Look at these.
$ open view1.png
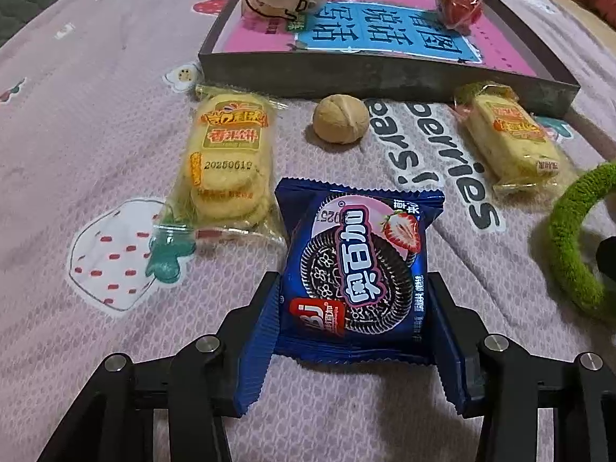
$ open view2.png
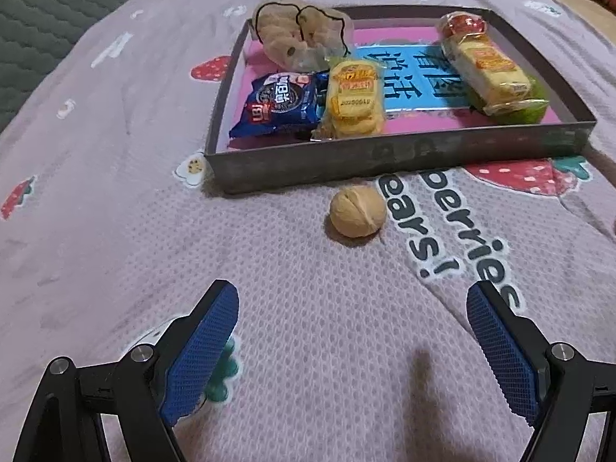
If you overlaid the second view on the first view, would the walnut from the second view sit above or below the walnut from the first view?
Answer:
below
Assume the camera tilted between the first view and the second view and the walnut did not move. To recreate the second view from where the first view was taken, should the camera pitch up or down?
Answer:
up
